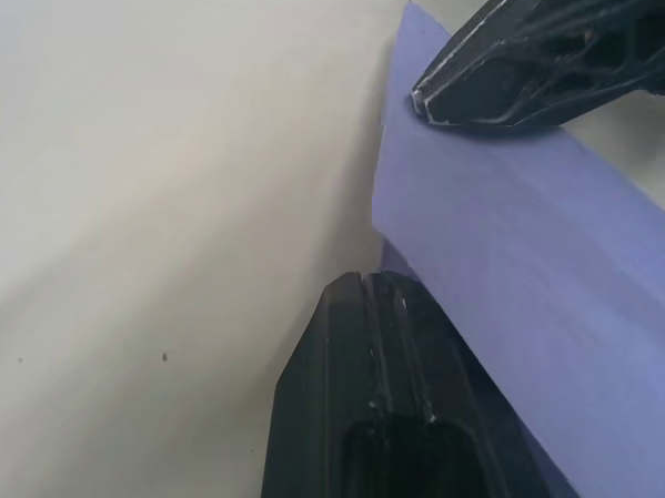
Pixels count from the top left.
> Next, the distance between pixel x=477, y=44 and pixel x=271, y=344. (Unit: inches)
2.9 inches
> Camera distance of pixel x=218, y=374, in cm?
8.9 centimeters
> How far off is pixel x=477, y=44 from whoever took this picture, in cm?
8.4 centimeters
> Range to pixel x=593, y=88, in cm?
8.5 centimeters
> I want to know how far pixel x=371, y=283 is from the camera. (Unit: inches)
3.0 inches
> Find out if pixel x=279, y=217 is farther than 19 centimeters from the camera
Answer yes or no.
No
